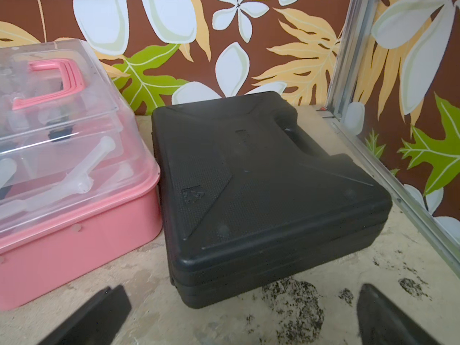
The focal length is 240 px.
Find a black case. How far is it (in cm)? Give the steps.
Position in the image: (263, 186)
Edges: (162, 210), (374, 179)
Size in pixels = sqrt((374 - 162)**2 + (210 - 179)**2) = 214 px
Actual size ~ 18.5 cm
Depth = focal length * actual size / size in pixels = 240 * 18.5 / 214 = 20.7 cm
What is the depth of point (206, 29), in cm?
41.9
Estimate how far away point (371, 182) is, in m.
0.214
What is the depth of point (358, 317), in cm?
9.6
